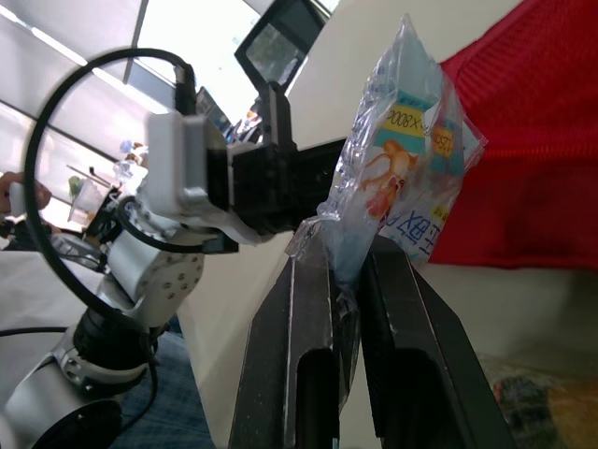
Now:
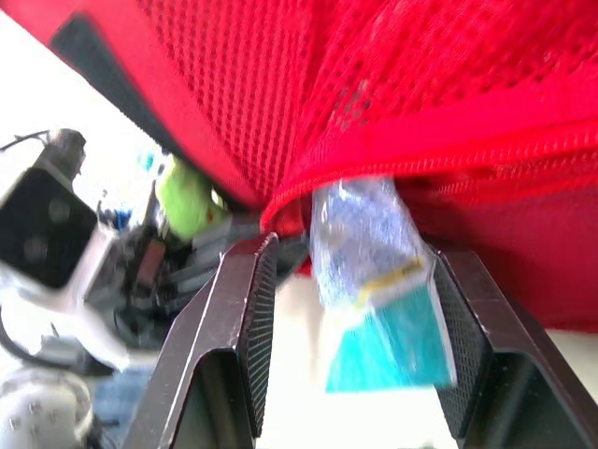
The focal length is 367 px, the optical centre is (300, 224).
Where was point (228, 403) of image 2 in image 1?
on the gripper
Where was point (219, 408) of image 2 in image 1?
on the gripper
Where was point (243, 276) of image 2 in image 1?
on the gripper
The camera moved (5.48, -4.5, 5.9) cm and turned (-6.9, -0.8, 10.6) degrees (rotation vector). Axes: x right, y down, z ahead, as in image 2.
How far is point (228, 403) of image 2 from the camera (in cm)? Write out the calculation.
Same point in image 1: it moves with the camera, so can't triangulate
Depth ≈ 6.3 cm
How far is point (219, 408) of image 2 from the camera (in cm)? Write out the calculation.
Same point in image 1: it moves with the camera, so can't triangulate
Depth ≈ 6.1 cm
